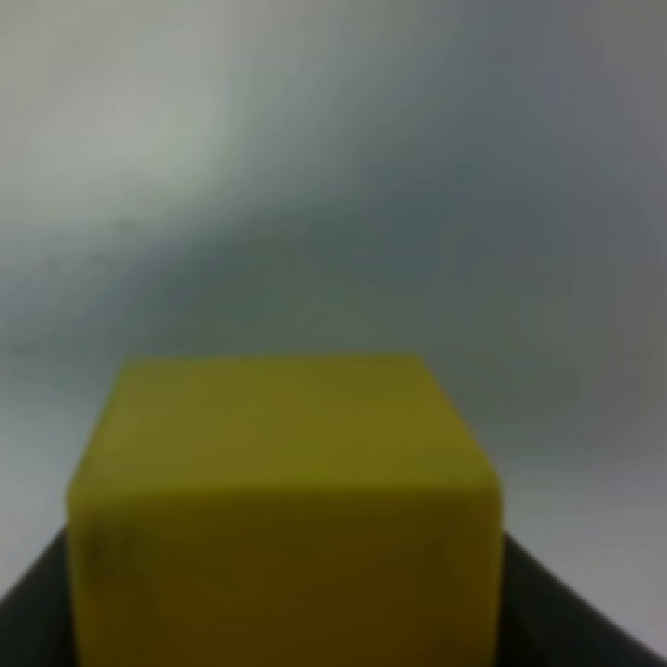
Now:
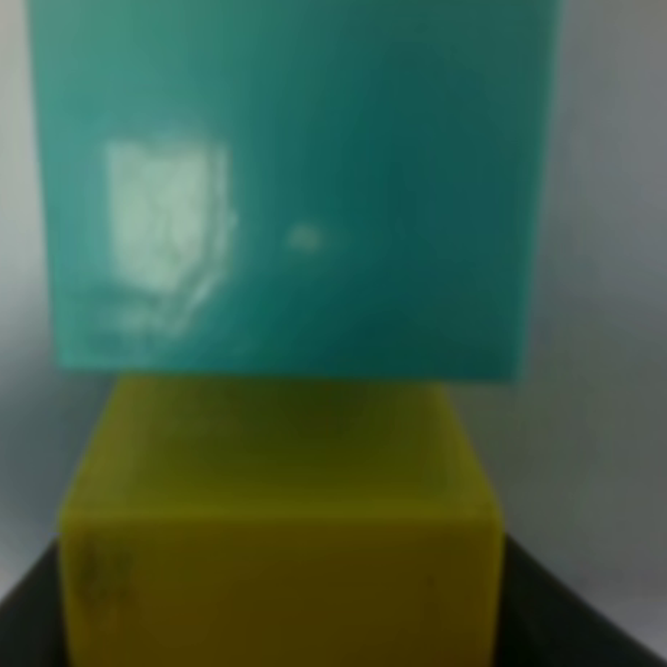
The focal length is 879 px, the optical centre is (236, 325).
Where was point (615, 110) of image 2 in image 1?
out of view
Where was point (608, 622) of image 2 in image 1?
on the gripper
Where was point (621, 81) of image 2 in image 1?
out of view
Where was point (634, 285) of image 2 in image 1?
out of view
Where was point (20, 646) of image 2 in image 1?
on the gripper
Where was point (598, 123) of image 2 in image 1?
out of view
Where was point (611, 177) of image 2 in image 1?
out of view
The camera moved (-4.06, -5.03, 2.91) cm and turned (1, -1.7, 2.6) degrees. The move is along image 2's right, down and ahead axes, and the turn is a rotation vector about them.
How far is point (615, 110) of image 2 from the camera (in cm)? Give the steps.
Match in image 1: out of view, so can't triangulate
Depth by eye ~ 10.3 cm
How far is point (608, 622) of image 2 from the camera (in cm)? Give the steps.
Match in image 1: it moves with the camera, so can't triangulate
Depth by eye ~ 9.9 cm
